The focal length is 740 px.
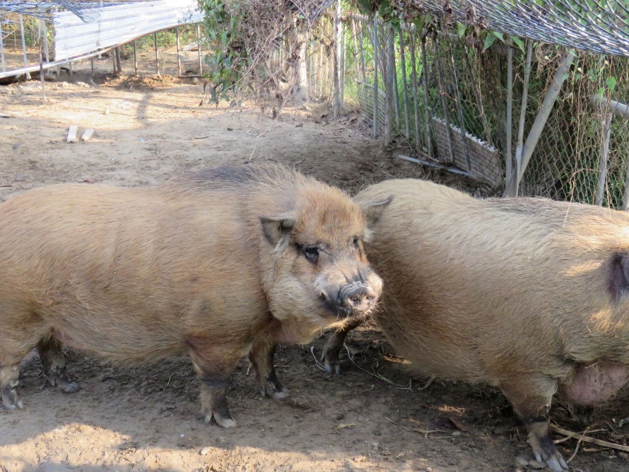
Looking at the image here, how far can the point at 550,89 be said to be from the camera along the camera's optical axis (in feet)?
19.4

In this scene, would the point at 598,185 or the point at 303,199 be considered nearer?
the point at 303,199

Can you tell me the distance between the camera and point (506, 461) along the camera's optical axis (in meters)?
4.32

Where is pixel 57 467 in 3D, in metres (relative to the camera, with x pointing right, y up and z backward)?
(-1.54, -1.39, -4.45)

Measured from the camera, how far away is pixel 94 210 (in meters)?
4.77

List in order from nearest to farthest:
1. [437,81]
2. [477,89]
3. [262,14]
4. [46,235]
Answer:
[46,235], [262,14], [477,89], [437,81]

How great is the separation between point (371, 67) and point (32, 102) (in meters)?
5.81

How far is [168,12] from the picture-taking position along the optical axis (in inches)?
584

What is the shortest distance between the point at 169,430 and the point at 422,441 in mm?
1605

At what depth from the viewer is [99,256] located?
4.59m

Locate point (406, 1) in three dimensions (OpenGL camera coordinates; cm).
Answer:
(76, 193, -614)

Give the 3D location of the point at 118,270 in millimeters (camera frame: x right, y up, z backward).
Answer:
(-1189, -214, -4555)

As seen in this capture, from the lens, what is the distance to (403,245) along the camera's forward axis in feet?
15.4

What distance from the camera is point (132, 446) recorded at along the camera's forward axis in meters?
4.55

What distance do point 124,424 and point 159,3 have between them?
11.7 meters

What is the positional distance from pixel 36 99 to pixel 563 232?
441 inches

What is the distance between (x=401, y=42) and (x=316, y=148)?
2.38 metres

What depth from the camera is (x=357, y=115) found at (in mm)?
12420

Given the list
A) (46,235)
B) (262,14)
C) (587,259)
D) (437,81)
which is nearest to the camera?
(587,259)

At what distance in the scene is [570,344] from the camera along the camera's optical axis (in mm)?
4020

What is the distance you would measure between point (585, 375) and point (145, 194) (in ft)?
9.69

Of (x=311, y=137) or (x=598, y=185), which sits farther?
(x=311, y=137)

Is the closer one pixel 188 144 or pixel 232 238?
pixel 232 238
